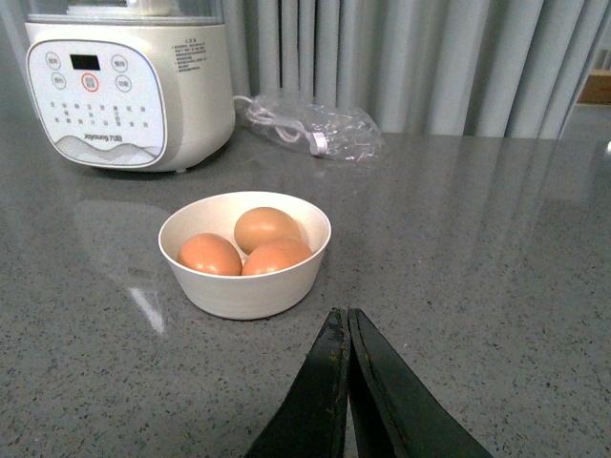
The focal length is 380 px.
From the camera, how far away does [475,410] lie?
0.656 feet

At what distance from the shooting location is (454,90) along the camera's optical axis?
0.638 m

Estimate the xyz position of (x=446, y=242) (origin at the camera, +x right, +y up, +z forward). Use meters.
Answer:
(0.128, -0.009, 0.348)

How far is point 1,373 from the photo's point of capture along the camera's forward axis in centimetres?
21.6

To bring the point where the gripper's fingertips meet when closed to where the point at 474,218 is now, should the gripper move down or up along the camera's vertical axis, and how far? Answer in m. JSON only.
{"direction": "up", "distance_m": 0.038}

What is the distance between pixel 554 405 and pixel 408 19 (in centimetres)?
57.2

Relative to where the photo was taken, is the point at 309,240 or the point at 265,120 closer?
the point at 309,240

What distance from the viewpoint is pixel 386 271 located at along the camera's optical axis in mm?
307

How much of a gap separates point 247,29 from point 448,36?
1.065ft

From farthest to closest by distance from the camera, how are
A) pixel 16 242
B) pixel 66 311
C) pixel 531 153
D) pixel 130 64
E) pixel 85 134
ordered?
pixel 531 153 > pixel 85 134 > pixel 130 64 > pixel 16 242 > pixel 66 311

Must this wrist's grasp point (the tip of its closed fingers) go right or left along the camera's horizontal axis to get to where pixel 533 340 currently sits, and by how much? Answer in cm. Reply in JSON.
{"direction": "right", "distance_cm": 13.9}

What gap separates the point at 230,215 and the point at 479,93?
55.1 centimetres

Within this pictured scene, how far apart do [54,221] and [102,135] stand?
0.361 ft

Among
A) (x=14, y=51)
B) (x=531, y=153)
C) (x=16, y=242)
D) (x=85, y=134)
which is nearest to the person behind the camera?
(x=16, y=242)

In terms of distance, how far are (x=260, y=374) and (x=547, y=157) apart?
550 mm

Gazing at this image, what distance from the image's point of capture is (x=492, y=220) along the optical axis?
387mm

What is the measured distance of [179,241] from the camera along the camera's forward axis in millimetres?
276

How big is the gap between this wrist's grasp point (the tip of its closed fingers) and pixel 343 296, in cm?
18.2

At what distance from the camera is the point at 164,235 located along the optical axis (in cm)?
26.1

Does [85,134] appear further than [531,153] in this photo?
No

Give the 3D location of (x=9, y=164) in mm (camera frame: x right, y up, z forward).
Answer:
(-395, 92, 500)

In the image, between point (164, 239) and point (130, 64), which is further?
point (130, 64)

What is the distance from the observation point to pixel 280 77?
0.645 m

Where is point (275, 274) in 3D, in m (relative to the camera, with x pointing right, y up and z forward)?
(-0.018, -0.024, 0.223)

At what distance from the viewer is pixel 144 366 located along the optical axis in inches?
8.69

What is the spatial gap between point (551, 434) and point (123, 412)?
21.9 centimetres

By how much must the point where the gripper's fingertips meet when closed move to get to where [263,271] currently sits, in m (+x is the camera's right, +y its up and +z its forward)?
(-0.035, -0.001, 0.138)
